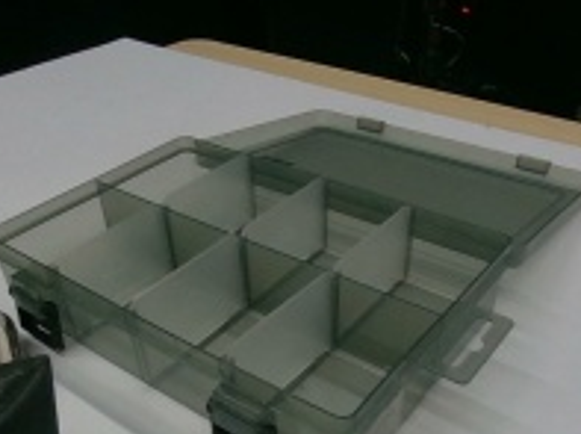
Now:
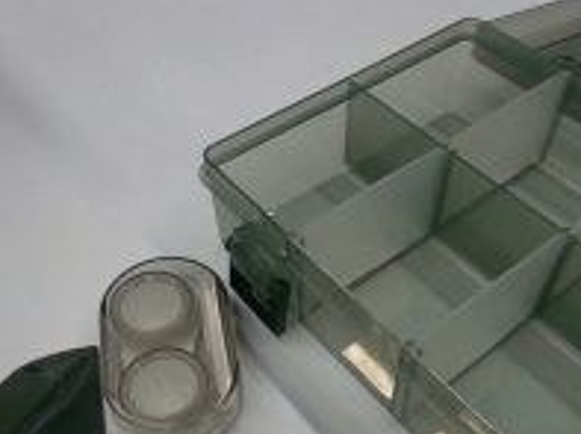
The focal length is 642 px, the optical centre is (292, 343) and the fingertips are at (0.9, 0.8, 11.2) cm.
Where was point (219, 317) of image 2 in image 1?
[7, 337]
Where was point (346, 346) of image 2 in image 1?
[109, 345]
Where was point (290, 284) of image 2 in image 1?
[57, 306]
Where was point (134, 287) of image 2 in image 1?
out of view
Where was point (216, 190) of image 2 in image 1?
[2, 257]
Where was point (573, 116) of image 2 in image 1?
[266, 186]
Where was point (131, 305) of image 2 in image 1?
out of view
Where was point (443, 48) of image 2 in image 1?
[170, 157]
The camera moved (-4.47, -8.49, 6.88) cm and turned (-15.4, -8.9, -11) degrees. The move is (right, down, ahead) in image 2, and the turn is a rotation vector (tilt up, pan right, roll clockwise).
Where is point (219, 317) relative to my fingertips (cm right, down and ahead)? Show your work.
Same point in image 1: (7, 337)
Lens distortion: small
Without the rotation = (7, 337) rotated by (15.4, 8.9, 11) degrees = (131, 120)
Parallax in y = 120 - 317 = -197 px
Pixels from centre = 120 - 343 = -223 px
Depth = (focal length * move down - pixels from centre * move ahead) / parallax = (642 * (-8.49) - (-223) * 6.88) / (-197) = (-5450.58 - (-1534.24)) / (-197) = -3916.34 / (-197) = 19.9 cm
Right of the camera = (x - centre x) * depth / focal length = (219 - 292) * 19.9 / 642 = -2.3 cm
Down from the camera = (y - centre y) * depth / focal length = (317 - 343) * 19.9 / 642 = -0.8 cm
From the fingertips = (right, down, depth) - fingertips = (-2.3, -0.8, 19.9) - (0.9, 0.8, 11.2) = (-3.2, -1.6, 8.7) cm
Between the fingers? no
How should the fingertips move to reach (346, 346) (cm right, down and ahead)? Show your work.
Same point in image 1: (109, 345)
Lens distortion: small
Without the rotation = (109, 345) rotated by (15.4, 8.9, 11) degrees = (227, 145)
Parallax in y = 145 - 346 = -201 px
Pixels from centre = 145 - 343 = -198 px
Depth = (focal length * move down - pixels from centre * move ahead) / parallax = (642 * (-8.49) - (-198) * 6.88) / (-201) = (-5450.58 - (-1362.24)) / (-201) = -4088.34 / (-201) = 20.3 cm
Right of the camera = (x - centre x) * depth / focal length = (346 - 292) * 20.3 / 642 = 1.7 cm
Down from the camera = (y - centre y) * depth / focal length = (346 - 343) * 20.3 / 642 = 0.1 cm
From the fingertips = (right, down, depth) - fingertips = (1.7, 0.1, 20.3) - (0.9, 0.8, 11.2) = (0.8, -0.7, 9.1) cm
Between the fingers? no
